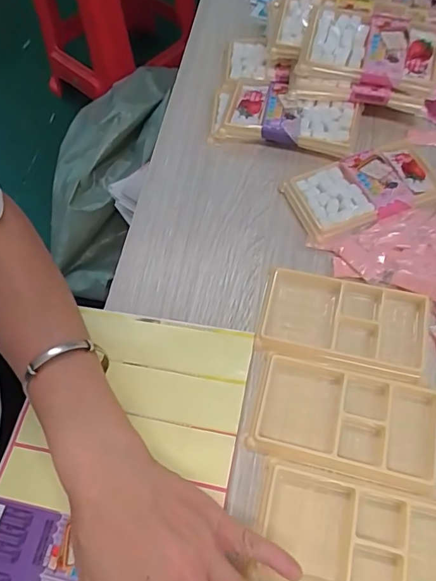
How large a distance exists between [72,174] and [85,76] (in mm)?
429

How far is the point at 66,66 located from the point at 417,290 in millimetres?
1411

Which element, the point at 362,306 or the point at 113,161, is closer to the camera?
the point at 362,306

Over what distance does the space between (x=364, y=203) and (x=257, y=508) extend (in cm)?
27.8

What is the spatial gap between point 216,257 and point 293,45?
272mm

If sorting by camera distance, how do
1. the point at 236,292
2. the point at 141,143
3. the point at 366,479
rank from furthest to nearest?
the point at 141,143
the point at 236,292
the point at 366,479

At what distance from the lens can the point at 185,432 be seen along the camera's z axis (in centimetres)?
35.1

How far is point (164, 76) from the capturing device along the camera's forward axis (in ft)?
3.992

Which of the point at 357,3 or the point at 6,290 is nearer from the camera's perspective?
the point at 6,290

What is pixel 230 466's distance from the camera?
0.335 m

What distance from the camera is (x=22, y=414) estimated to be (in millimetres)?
357

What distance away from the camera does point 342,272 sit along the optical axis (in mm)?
413

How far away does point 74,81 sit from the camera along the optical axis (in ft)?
4.769

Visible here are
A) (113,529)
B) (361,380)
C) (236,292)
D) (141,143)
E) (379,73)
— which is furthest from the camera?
(141,143)

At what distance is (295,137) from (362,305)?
19.0 cm

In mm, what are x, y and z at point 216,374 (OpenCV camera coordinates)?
(-2, 67, 372)

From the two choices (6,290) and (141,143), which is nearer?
(6,290)

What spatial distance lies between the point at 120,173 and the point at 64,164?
0.512ft

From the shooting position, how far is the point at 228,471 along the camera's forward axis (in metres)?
0.334

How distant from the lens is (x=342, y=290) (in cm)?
40.1

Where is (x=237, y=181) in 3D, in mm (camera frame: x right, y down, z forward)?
(20, -112, 488)

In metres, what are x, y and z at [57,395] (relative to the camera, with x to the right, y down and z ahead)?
(-0.101, 0.066, 0.286)

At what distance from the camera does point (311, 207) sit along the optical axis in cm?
44.2
